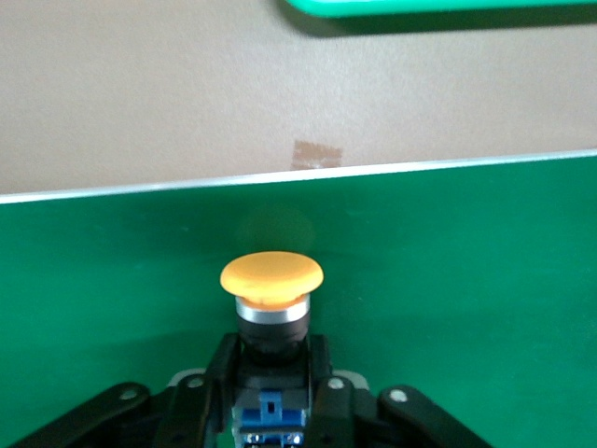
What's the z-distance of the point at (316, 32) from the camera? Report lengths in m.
I'd estimate 0.203 meters.
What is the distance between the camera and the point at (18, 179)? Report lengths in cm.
21.7 centimeters from the camera.
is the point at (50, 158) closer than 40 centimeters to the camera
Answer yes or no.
yes
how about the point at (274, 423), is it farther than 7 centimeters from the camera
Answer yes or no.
yes
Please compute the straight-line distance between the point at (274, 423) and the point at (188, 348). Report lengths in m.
0.055 meters or so.
